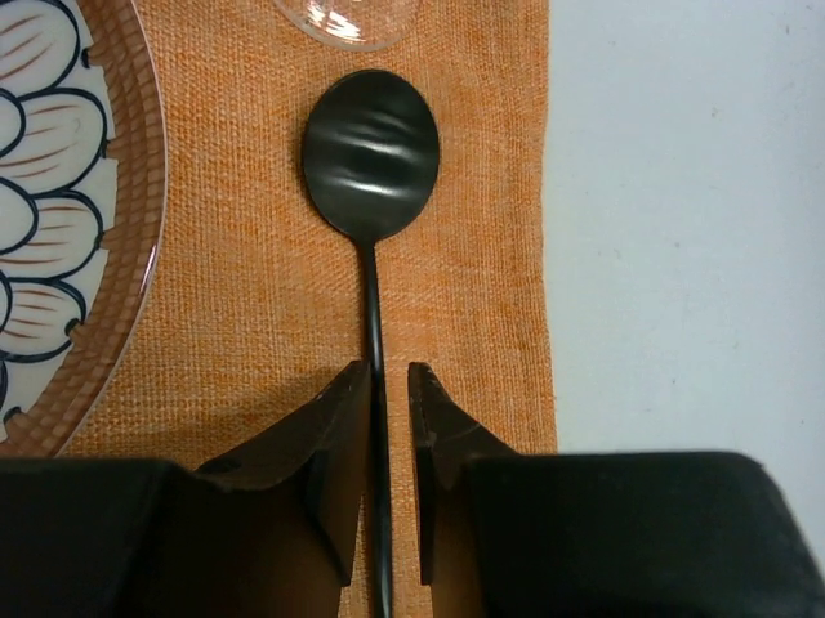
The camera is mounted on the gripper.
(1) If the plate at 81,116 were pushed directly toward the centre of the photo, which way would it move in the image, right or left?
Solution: right
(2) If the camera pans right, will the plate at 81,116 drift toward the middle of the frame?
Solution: no
